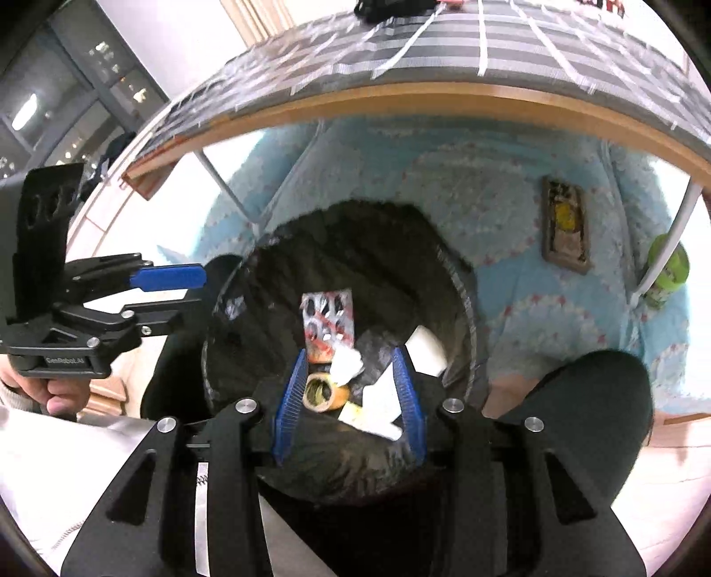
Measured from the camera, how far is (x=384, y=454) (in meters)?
0.216

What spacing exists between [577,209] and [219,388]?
514 mm

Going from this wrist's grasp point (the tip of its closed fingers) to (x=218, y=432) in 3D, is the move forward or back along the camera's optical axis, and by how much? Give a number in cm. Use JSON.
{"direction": "back", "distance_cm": 6.5}

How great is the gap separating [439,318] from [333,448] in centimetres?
16.6

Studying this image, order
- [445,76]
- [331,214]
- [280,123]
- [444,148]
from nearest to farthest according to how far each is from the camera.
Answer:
[445,76] → [280,123] → [331,214] → [444,148]

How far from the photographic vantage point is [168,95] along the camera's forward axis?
134.8 cm

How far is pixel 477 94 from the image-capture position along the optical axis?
0.268ft

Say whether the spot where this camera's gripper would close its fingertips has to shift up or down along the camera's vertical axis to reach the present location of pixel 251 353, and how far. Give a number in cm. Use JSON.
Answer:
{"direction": "down", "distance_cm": 2.9}

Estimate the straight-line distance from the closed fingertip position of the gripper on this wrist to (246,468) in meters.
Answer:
0.080

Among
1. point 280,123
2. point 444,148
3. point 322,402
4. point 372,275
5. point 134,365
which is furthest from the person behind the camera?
point 134,365

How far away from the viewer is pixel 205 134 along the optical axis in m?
0.160

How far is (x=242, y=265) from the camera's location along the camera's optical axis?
239 millimetres

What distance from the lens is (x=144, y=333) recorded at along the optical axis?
108mm

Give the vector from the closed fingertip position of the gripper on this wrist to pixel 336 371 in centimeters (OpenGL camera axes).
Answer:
(-2.3, -6.0, -18.5)

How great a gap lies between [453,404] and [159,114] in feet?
5.840

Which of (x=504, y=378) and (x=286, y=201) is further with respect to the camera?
(x=286, y=201)

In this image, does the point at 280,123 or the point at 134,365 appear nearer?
the point at 280,123

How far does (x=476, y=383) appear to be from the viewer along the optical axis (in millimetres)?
144

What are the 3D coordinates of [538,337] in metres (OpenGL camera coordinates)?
(0.218, -0.057, -0.269)

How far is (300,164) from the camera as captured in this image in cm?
55.1

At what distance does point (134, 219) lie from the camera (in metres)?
0.961

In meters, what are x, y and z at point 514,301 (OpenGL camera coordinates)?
(0.194, -0.014, -0.292)

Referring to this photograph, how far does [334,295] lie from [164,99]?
237.6 cm

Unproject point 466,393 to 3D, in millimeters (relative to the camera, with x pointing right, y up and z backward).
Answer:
(64, -59, -140)

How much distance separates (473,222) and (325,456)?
13.33 inches

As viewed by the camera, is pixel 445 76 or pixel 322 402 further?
pixel 322 402

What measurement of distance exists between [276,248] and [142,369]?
1340 mm
